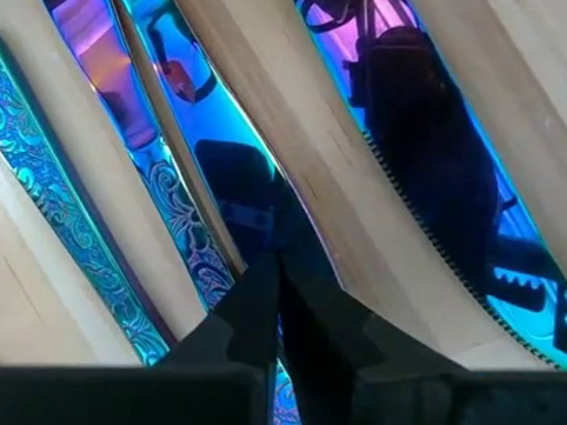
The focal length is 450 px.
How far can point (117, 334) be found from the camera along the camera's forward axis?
0.381ft

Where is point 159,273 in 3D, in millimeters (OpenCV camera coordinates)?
(-31, 15, 110)

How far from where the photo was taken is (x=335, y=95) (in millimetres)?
93

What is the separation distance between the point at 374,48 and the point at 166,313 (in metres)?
0.078

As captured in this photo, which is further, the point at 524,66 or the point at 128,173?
the point at 128,173

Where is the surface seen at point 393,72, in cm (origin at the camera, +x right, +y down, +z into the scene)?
(2.1, -2.7, 8.7)

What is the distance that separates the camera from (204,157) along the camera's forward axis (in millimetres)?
99

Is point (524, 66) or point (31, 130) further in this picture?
point (31, 130)

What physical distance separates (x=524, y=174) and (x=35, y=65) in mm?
112

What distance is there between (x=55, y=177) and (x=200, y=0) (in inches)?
2.19

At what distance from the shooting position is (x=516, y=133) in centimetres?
8.7

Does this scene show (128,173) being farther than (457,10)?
Yes

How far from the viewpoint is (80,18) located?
0.316ft

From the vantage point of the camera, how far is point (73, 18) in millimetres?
97

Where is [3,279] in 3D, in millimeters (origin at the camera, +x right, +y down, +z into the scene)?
(-80, 19, 121)

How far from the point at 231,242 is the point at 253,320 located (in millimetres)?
34

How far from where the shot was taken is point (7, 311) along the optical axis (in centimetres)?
12.3

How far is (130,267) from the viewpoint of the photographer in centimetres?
11.2

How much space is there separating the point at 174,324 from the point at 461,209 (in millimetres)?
72

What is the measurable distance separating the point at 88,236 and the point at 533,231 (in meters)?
0.098

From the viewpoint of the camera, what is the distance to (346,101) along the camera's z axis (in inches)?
3.53
